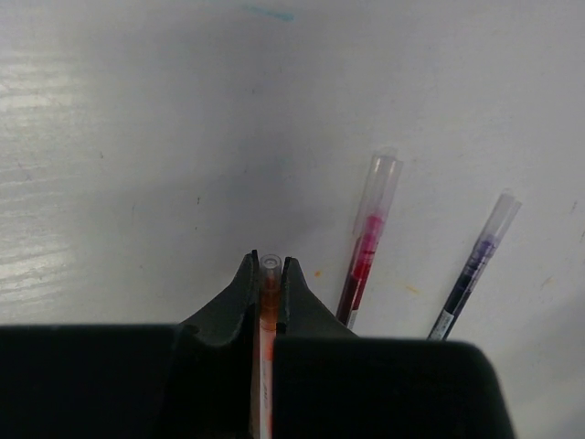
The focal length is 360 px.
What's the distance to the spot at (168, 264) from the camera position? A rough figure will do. ~15 cm
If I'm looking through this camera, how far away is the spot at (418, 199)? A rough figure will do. ~20 cm
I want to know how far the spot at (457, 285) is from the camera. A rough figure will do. ~23 cm
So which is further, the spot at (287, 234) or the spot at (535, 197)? the spot at (535, 197)
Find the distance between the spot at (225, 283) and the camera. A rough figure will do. ~17 cm
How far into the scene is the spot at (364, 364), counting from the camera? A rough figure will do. ~3 cm
